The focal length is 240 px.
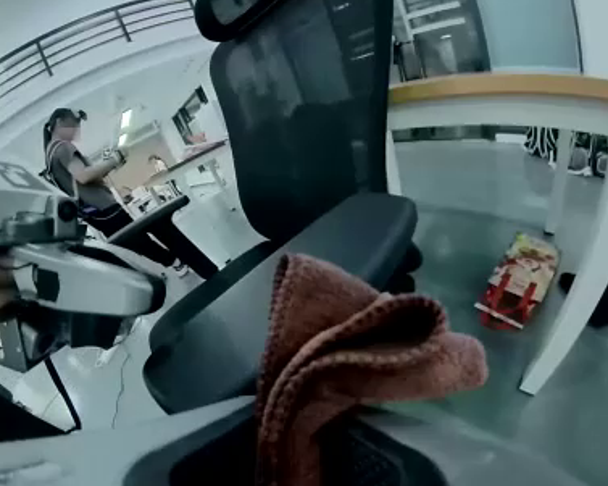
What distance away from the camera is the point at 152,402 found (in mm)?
842

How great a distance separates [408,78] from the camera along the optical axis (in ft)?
7.948

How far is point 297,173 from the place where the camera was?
0.497 m

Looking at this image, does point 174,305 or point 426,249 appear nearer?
point 174,305

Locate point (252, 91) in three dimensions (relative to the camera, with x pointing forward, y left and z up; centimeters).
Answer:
(50.0, 10.9, 33.7)

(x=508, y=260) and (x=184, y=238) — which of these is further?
(x=508, y=260)

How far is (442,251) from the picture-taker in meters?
1.104

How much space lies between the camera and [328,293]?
95 mm

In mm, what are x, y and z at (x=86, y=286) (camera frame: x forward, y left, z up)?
(111, 127, -21)

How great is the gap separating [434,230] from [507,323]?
0.676 m

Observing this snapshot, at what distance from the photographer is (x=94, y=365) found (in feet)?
3.881

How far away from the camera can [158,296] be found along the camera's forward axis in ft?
0.436

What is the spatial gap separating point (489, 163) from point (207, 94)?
518.2 centimetres

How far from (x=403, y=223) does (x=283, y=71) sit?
0.414 m

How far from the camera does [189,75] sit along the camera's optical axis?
4.398 m

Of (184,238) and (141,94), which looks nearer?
(184,238)

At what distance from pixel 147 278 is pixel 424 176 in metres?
2.115
